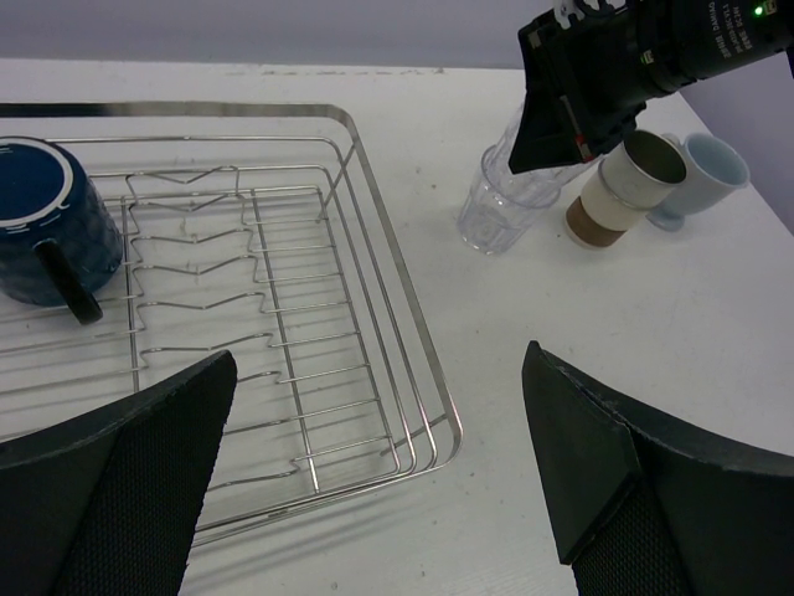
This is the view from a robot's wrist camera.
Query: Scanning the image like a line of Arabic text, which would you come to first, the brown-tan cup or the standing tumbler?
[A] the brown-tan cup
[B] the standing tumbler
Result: A
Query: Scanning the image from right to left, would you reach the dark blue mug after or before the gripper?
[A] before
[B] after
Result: B
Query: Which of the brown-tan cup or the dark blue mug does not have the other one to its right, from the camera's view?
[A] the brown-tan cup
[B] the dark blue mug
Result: A
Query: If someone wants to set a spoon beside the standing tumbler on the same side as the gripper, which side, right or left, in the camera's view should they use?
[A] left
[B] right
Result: A
